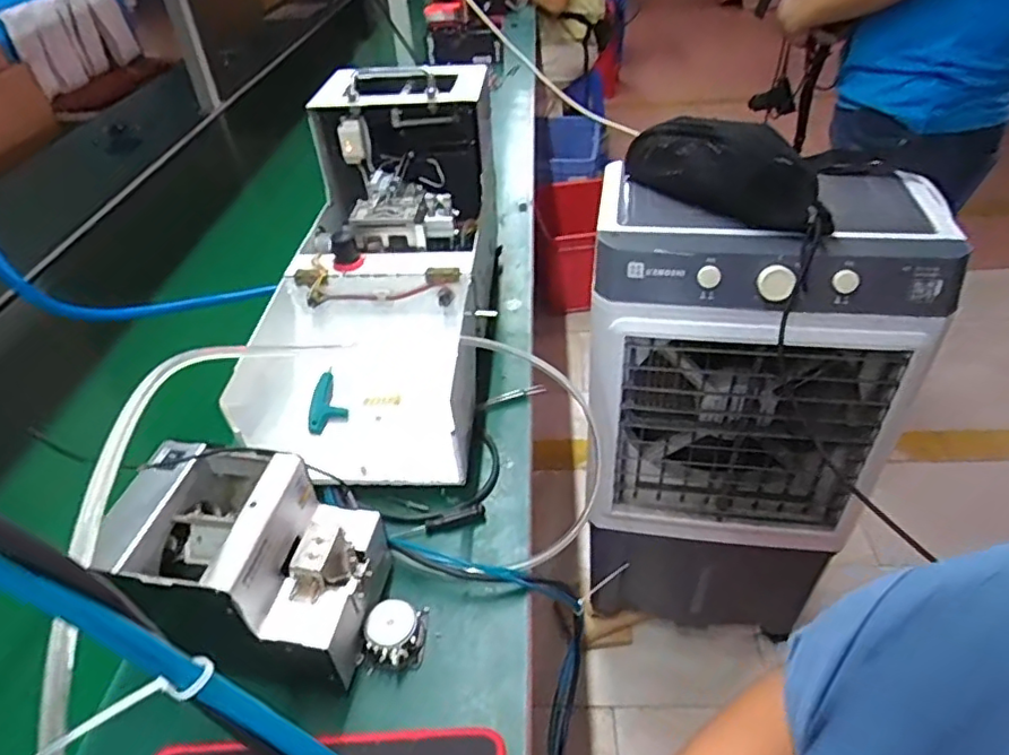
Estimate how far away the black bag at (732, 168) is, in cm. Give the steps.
Edge pixels: (634, 137), (818, 205)
Real size: about 24.9 cm
Apparent size = sqrt((818 - 634)^2 + (205 - 137)^2) = 196 px
Focal length: about 640 px
Depth = focal length * real size / apparent size = 640 * 24.9 / 196 = 81.3 cm
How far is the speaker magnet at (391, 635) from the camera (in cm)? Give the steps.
Edge pixels: (395, 598), (395, 672)
Real size: about 6.3 cm
Apparent size = 672 - 598 = 74 px
Depth = focal length * real size / apparent size = 640 * 6.3 / 74 = 54.5 cm
